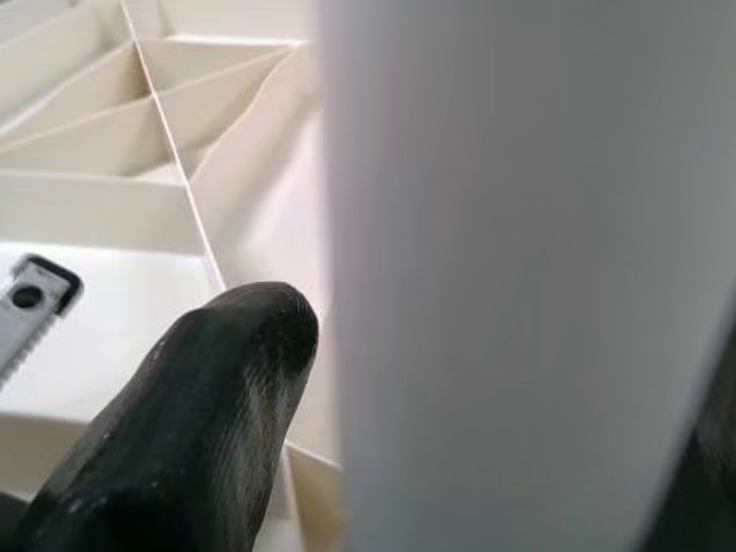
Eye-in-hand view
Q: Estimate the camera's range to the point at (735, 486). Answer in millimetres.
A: About 73 millimetres from the camera.
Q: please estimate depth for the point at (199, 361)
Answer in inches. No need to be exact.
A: Looks like 3 inches.
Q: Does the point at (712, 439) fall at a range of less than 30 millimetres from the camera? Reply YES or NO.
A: NO.
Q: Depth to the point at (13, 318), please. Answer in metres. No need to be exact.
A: It's roughly 0.15 metres from the lens.
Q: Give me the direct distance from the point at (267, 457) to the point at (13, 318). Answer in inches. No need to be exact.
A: My estimate is 4 inches.
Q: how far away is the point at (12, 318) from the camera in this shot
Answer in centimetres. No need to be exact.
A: Its depth is about 15 centimetres.
